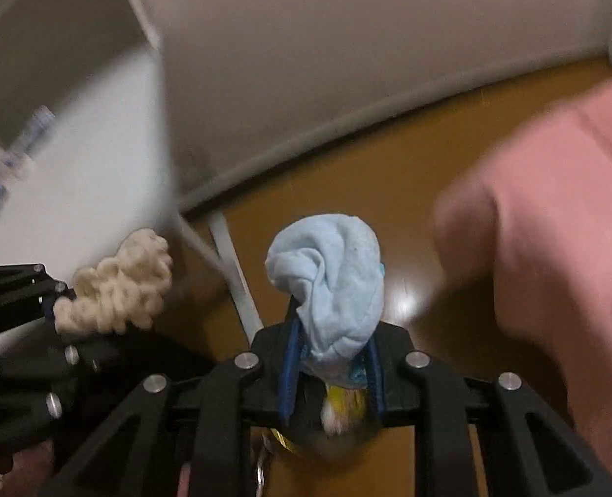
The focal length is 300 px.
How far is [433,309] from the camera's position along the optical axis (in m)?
0.727

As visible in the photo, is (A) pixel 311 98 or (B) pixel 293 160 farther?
(B) pixel 293 160

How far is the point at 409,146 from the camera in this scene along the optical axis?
101.5 centimetres

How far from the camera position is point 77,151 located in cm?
29.3

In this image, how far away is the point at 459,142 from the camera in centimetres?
97.7

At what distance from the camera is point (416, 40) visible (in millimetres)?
742

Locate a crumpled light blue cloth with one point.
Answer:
(330, 282)

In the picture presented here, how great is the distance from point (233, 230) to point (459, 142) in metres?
0.876

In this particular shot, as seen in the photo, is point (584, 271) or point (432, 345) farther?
point (432, 345)

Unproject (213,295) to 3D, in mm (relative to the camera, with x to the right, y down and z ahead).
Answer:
(-284, 144, 896)

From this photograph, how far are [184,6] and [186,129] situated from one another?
13.73 inches

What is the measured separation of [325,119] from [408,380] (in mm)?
956

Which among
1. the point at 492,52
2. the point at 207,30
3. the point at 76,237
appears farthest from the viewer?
the point at 492,52

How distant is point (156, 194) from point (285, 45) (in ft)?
2.098

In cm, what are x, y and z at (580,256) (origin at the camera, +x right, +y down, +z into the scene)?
(36.7, 1.8, 28.4)

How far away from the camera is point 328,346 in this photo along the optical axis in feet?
0.286

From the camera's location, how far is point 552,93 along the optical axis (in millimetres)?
1017

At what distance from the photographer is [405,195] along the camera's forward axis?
0.915 m
